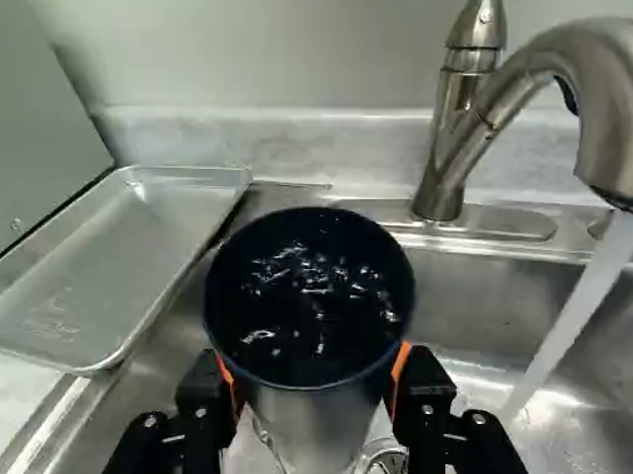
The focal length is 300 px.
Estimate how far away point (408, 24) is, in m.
0.320
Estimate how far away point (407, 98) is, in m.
0.370
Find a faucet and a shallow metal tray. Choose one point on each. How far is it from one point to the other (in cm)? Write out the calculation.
Faucet: at (632, 78), depth ≈ 10.3 cm
Shallow metal tray: at (68, 299), depth ≈ 32.3 cm
Difference in the image plane ≈ 39.3 cm
Depth difference = 32.3 - 10.3 = 22.0 cm
Distance = sqrt(difference in the image plane^2 + depth difference^2) = sqrt(39.3^2 + 22.0^2) = 45.0 cm
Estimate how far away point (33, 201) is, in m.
0.365
